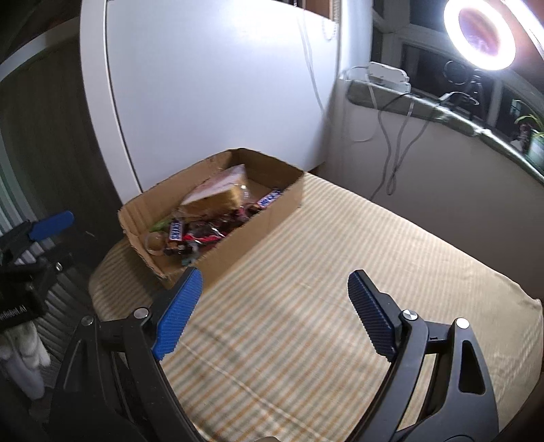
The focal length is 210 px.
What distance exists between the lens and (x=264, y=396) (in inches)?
5.57

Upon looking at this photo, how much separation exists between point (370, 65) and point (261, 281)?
693 mm

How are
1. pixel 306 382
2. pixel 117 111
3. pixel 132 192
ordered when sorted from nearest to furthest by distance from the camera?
1. pixel 306 382
2. pixel 117 111
3. pixel 132 192

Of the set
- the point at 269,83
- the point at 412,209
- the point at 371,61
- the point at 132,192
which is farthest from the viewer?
the point at 371,61

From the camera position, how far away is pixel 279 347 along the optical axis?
0.18 m

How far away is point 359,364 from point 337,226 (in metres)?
0.20

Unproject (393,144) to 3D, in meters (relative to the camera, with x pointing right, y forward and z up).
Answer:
(0.367, 0.532, 0.214)

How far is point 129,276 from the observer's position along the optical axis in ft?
0.77

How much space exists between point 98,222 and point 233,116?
0.35 meters

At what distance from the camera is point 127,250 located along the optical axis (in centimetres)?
26.7

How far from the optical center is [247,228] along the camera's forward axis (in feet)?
0.78

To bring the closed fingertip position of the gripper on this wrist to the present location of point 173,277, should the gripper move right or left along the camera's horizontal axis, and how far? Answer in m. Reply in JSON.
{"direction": "left", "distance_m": 0.094}

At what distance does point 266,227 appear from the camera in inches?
10.91

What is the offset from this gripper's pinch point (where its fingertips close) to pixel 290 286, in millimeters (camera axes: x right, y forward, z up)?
(20, 110, -47)

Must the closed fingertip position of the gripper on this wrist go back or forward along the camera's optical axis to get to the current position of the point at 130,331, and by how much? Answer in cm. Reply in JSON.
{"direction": "back", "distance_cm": 7.4}

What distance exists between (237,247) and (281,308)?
8.6cm

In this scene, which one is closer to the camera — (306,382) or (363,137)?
(306,382)

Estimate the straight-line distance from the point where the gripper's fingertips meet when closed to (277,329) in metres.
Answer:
0.11

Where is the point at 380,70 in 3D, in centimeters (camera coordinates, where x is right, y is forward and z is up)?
(34.1, 48.0, 46.0)

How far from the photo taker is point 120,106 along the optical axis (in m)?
0.20

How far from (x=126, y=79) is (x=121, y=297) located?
0.968 feet

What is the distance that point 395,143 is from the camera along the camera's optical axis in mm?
525

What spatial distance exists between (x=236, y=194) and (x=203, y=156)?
160 millimetres

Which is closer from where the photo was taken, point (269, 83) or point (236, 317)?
point (236, 317)

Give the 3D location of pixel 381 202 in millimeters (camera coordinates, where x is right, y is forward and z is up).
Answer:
(375, 649, 45)

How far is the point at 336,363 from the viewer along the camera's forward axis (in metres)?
0.17

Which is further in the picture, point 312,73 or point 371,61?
point 371,61
